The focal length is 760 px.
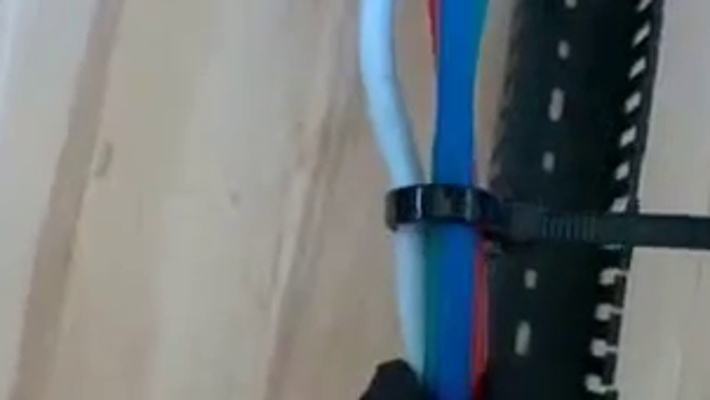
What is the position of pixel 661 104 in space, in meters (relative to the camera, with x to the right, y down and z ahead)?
(0.132, -0.041, 0.333)

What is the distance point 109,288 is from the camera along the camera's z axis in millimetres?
315

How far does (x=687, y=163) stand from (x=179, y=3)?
230 millimetres

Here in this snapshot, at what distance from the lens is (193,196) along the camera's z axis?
0.324 m

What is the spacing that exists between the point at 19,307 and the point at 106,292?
0.120 ft

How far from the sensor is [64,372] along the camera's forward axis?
1.010ft

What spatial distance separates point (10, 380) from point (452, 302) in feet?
0.880

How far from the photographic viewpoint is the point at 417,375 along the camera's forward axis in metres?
0.096

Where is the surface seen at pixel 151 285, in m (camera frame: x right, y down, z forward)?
(-0.085, 0.036, 0.316)

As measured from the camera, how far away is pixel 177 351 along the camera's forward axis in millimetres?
311

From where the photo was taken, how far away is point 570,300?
31.3 centimetres

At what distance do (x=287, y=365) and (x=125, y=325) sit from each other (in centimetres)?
6.9

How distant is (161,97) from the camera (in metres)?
0.332

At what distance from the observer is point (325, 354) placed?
313 millimetres
